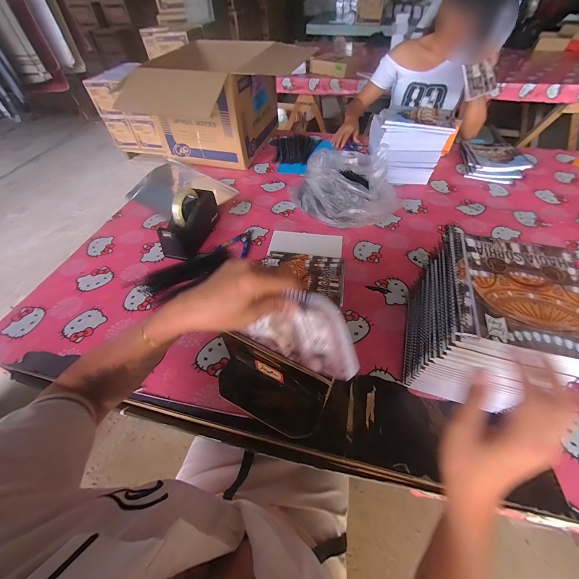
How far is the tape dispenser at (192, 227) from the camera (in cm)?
70.8
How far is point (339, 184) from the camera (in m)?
0.71
